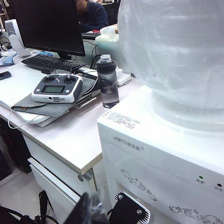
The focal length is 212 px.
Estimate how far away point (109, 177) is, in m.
0.473
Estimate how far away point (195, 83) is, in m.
0.278
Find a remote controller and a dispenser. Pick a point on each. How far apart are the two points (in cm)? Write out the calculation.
Remote controller: at (57, 88), depth ≈ 79.8 cm
Dispenser: at (166, 140), depth ≈ 33.1 cm
Gap in the image plane ≈ 31.2 cm
Depth gap = 79.8 - 33.1 = 46.7 cm
Total distance = √(gap in the image plane² + depth gap²) = √(31.2² + 46.7²) = 56.2 cm
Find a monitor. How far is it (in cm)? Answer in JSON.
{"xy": [47, 23], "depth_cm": 107.5}
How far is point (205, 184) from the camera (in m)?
0.293
